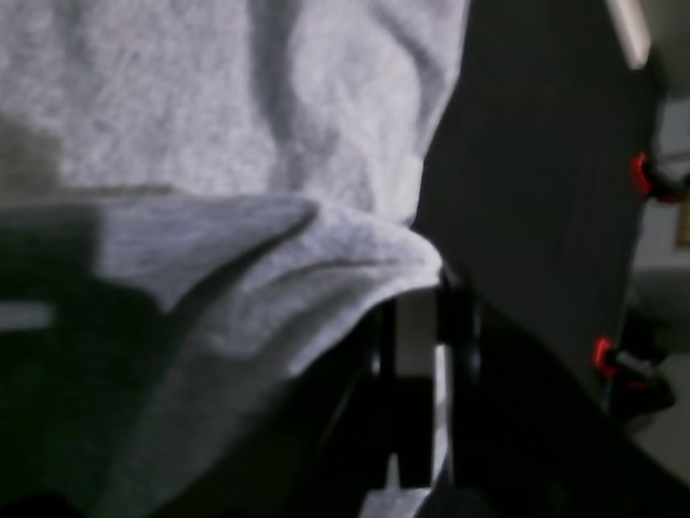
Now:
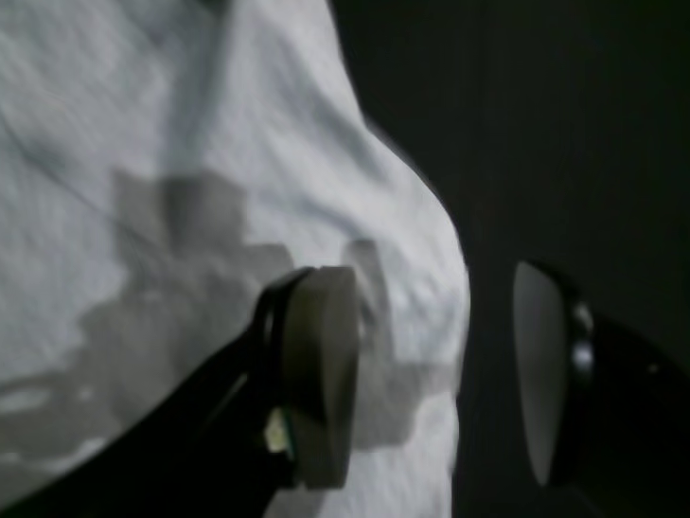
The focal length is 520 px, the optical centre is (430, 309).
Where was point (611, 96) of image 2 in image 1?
[535, 68]
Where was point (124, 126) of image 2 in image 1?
out of view
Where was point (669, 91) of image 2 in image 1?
[575, 93]
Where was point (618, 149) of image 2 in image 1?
[529, 113]
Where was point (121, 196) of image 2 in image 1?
out of view
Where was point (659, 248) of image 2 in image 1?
[538, 209]
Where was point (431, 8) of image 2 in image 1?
out of view
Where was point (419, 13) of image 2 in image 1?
out of view
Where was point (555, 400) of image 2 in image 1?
on the gripper
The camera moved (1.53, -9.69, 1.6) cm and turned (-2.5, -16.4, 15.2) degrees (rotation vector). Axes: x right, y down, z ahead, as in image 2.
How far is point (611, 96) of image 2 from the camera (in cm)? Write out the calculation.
In image 1: (535, 68)
Lens distortion: small
Without the rotation = (535, 68) rotated by (2.5, 16.4, -15.2) degrees = (625, -25)
Disparity in y = -25 − 96 = -121 px
Pixels from centre = -25 − 309 = -334 px
Depth = (focal length × move down − pixels from centre × move ahead) / disparity = (520 × (-9.69) − (-334) × 1.6) / (-121) = (-5038.8 − (-534.4)) / (-121) = -4504.4 / (-121) = 37.2 cm
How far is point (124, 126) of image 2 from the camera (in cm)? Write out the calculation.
In image 1: out of view, so can't triangulate
Depth by eye ≈ 18.9 cm
